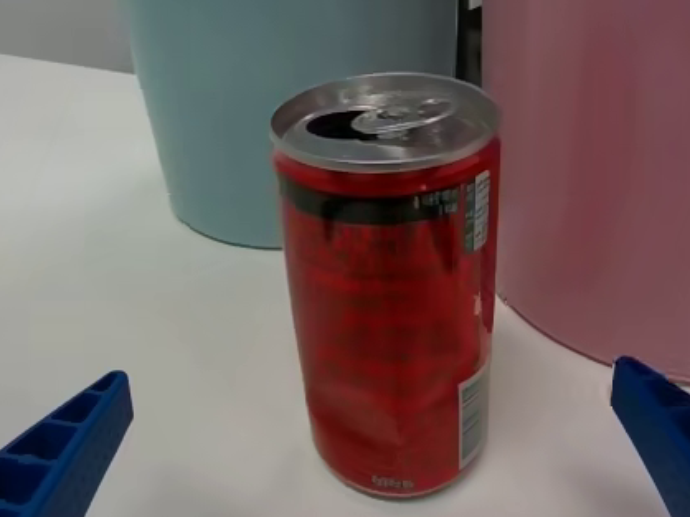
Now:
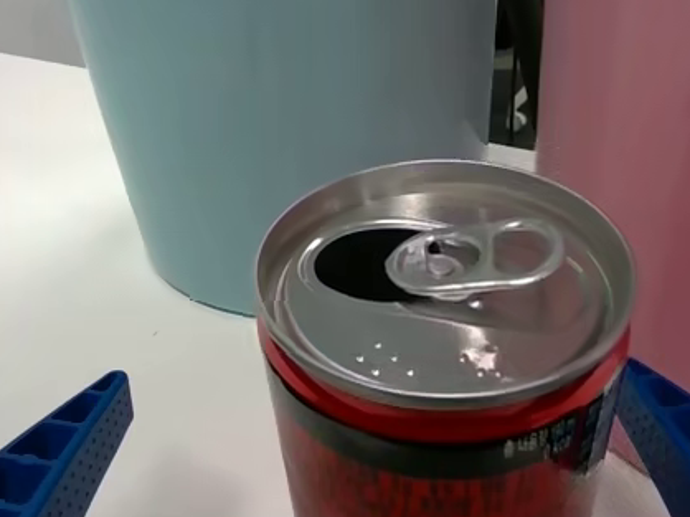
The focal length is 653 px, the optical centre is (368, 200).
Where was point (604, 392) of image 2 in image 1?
[476, 179]
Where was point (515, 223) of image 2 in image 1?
[432, 100]
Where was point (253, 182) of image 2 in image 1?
[265, 133]
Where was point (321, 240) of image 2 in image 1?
[312, 115]
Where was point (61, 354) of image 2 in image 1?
[107, 275]
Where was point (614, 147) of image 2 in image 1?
[526, 88]
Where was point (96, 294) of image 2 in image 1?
[133, 236]
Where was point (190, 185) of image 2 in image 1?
[216, 138]
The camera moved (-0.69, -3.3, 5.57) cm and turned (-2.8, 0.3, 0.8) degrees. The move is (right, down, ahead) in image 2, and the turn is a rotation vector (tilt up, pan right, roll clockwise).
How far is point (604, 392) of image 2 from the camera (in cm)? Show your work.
In image 1: (476, 179)
Lens distortion: small
With the camera's turn undone = (476, 179) rotated by (2.8, -0.3, -0.8) degrees = (472, 146)
Shift in y = 146 - 392 = -246 px
Pixels from centre = 146 - 200 = -54 px
Depth = (focal length · move down - pixels from centre · move ahead) / shift = (653 · (-3.3) - (-54) · 5.57) / (-246) = (-2154.9 - (-300.78)) / (-246) = -1854.12 / (-246) = 7.5 cm
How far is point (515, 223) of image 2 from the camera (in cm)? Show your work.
In image 1: (432, 100)
Lens distortion: small
With the camera's turn undone = (432, 100) rotated by (2.8, -0.3, -0.8) degrees = (427, 66)
Shift in y = 66 - 223 = -157 px
Pixels from centre = 66 - 200 = -134 px
Depth = (focal length · move down - pixels from centre · move ahead) / shift = (653 · (-3.3) - (-134) · 5.57) / (-157) = (-2154.9 - (-746.38)) / (-157) = -1408.52 / (-157) = 9.0 cm
